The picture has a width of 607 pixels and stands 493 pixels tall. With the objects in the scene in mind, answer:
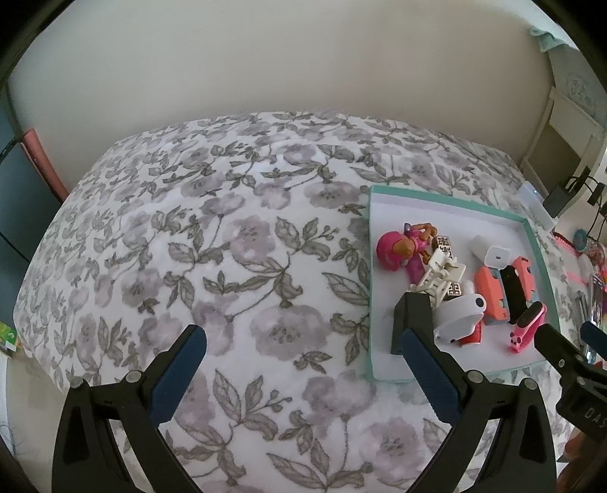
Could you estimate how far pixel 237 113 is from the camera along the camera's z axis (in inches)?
19.91

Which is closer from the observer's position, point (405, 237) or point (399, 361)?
point (399, 361)

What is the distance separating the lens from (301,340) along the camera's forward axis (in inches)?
8.41

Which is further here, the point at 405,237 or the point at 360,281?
the point at 360,281

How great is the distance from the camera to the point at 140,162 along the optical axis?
420 millimetres

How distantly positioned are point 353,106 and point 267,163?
0.295 meters

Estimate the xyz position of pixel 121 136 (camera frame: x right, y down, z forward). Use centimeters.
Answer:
(-65.2, -44.7, 55.5)

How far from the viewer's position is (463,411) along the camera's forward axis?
1.91 inches

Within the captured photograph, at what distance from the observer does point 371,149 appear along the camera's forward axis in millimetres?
367

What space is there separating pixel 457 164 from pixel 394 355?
15.02 inches

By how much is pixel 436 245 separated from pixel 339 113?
1.261 ft

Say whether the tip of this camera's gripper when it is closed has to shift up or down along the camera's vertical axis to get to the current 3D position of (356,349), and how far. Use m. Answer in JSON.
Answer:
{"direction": "down", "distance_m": 0.050}

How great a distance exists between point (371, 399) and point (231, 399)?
130mm

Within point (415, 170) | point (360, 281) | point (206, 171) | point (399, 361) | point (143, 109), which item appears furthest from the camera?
point (143, 109)

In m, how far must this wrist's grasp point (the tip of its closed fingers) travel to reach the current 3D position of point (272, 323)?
0.101

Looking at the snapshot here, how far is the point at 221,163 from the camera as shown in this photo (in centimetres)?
37.0

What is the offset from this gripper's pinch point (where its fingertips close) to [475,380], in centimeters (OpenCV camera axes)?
(6.2, 0.8, -7.3)

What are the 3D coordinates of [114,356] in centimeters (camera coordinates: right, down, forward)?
(-23.3, 11.9, 20.0)

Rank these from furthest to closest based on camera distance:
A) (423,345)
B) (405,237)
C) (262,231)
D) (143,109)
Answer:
(143,109)
(262,231)
(405,237)
(423,345)

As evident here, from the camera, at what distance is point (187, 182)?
0.343 metres

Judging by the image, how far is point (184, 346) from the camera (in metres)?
0.083

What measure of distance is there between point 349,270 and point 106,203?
0.501 m

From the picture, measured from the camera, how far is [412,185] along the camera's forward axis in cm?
31.6

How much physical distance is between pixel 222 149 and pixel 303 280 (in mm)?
320

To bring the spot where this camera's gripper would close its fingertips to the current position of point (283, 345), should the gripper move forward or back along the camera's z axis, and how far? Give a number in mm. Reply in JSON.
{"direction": "forward", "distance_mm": 82}

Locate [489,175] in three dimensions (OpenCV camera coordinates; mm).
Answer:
(382, -175, 337)

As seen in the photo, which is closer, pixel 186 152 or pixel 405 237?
pixel 405 237
